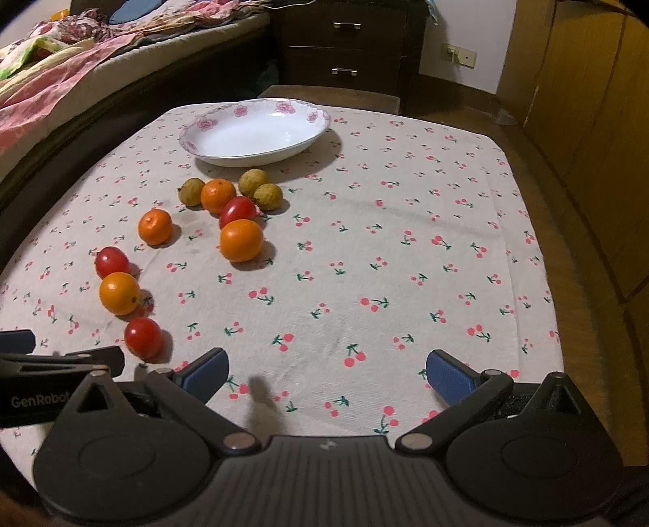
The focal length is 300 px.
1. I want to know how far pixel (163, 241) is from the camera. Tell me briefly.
Looks like 241 millimeters.
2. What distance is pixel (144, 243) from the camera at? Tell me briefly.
245 millimeters or so.
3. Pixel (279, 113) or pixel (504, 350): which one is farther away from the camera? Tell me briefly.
Pixel (279, 113) is deeper.
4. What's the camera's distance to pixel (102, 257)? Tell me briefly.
I'd estimate 199 millimeters.
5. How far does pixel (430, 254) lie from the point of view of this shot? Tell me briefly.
It's 243 millimeters away.
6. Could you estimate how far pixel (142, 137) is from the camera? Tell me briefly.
Looks like 381 millimeters.
